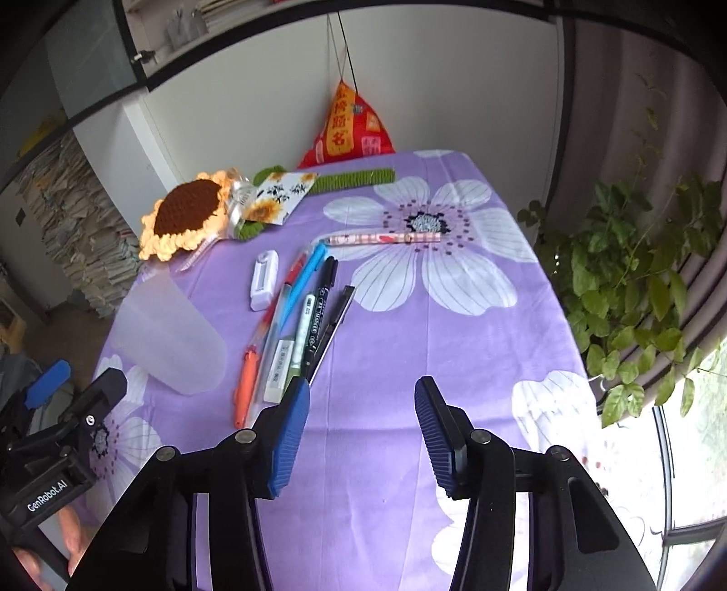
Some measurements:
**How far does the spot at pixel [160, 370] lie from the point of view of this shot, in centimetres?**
18.5 cm

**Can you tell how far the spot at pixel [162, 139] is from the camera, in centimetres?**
50.6 cm

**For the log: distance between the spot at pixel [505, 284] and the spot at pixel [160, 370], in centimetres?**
31.4 cm

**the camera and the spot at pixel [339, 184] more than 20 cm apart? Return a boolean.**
true

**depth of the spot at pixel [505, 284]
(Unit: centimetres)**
23.7 cm

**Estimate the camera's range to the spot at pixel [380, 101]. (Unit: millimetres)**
507 mm

